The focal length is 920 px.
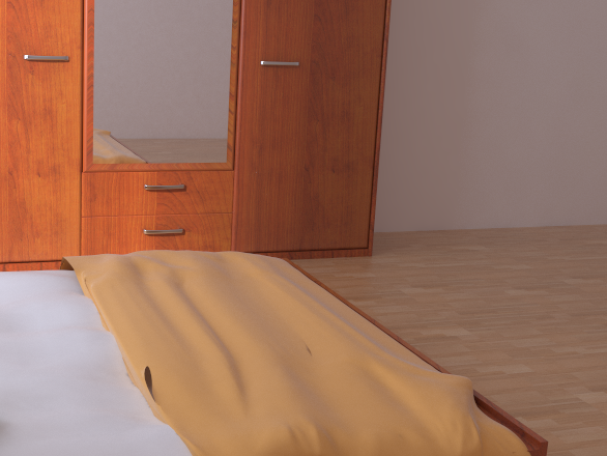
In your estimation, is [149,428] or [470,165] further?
[470,165]

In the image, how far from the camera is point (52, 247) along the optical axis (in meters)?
3.86

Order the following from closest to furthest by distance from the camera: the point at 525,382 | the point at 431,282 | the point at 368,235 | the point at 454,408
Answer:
the point at 454,408 → the point at 525,382 → the point at 431,282 → the point at 368,235

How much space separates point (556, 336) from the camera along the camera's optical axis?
347 cm

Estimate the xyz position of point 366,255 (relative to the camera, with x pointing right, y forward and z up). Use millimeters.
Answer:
(297, 4449, -131)

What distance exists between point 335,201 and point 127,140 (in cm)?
103

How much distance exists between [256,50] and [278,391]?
7.81 ft

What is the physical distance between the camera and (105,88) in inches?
149

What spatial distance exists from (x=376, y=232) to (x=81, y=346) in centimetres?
297

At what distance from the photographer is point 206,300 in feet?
8.20

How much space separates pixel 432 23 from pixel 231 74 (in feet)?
4.40

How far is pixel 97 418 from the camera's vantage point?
179cm

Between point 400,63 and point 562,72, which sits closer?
point 400,63

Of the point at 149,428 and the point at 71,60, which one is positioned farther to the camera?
the point at 71,60

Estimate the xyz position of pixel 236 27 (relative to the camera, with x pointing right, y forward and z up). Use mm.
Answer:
(-289, 3951, 867)

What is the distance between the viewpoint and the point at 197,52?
390 cm

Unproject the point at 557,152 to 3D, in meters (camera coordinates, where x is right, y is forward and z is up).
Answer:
(1.42, 5.30, 0.42)

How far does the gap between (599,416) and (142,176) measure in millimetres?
2093

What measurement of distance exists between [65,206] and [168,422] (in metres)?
2.24

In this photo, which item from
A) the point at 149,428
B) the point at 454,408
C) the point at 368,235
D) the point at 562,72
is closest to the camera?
the point at 149,428

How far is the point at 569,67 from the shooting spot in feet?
17.1

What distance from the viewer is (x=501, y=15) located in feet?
16.3

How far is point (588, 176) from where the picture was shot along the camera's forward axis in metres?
5.42
